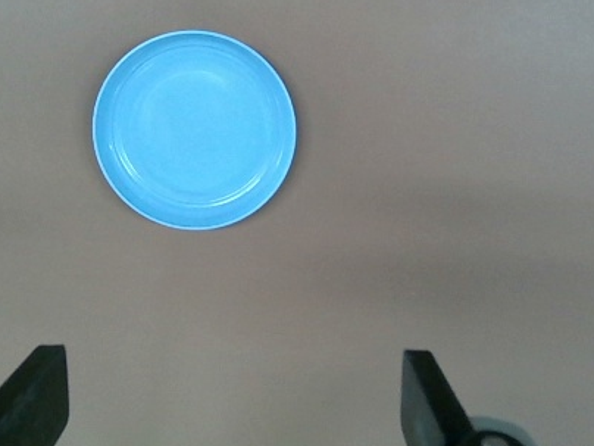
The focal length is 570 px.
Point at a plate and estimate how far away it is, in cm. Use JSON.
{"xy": [193, 109], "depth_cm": 57.0}
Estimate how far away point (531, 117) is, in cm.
59.1
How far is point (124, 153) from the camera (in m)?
0.572
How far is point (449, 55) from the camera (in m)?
0.576
